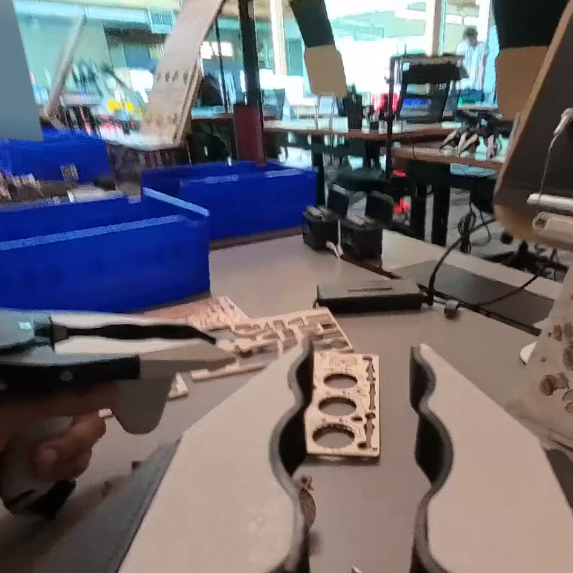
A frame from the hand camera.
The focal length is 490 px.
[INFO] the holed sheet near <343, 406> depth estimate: 41.1 cm
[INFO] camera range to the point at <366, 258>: 81.0 cm
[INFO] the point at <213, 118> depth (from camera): 449.5 cm
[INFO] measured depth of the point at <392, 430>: 37.3 cm
